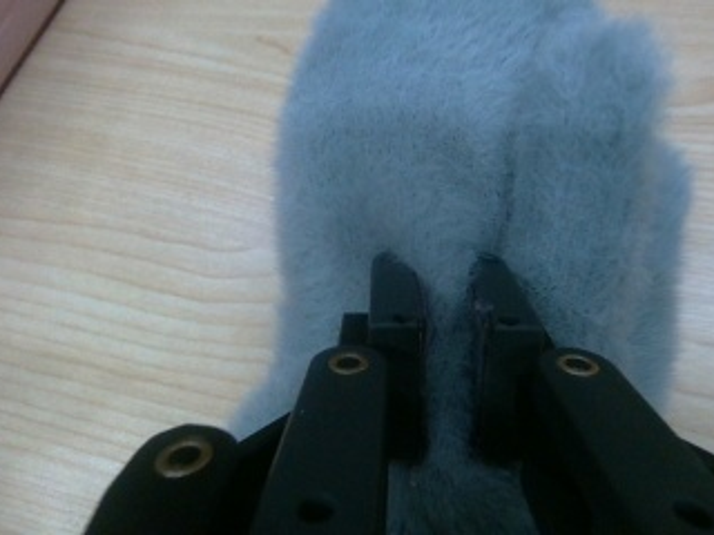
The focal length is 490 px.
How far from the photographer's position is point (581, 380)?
6.8 centimetres

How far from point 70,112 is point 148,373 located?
126 mm

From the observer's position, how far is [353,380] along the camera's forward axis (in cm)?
7.1

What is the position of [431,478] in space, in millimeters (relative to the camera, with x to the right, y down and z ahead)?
(15, 41, 92)

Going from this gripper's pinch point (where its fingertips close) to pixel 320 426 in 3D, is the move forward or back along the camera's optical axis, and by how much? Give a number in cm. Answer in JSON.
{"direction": "back", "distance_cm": 5.0}

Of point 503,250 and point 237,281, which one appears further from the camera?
point 237,281

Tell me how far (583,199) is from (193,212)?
0.134 meters

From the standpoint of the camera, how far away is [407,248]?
0.129 meters

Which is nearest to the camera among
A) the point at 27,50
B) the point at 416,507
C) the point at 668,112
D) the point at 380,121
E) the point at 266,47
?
the point at 416,507

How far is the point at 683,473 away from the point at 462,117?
4.27 inches

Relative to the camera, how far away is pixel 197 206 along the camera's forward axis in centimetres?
18.4

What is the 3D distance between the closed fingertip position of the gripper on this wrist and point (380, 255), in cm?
2.1

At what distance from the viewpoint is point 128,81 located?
0.216m

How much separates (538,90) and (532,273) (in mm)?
60

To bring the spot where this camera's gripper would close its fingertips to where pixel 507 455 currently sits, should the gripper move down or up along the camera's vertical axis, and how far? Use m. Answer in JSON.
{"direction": "down", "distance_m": 0.025}

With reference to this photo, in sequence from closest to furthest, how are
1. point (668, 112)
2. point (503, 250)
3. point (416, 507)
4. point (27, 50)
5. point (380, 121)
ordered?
point (416, 507) < point (503, 250) < point (380, 121) < point (668, 112) < point (27, 50)

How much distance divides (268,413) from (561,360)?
9.2 centimetres

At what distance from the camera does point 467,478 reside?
9.1 cm

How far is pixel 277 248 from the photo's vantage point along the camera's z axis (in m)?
0.172

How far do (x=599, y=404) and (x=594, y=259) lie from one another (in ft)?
0.202

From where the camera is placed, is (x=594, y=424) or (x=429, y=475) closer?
(x=594, y=424)

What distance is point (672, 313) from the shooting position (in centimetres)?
13.3

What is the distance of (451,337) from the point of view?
108mm

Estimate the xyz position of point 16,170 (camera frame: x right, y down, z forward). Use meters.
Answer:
(-0.140, -0.040, 0.206)

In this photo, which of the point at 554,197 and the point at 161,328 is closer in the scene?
the point at 554,197

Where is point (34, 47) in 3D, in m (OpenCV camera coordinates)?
(-0.151, -0.103, 0.234)

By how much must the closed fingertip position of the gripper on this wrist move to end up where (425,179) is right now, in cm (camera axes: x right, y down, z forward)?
(0.3, -3.3, 2.0)
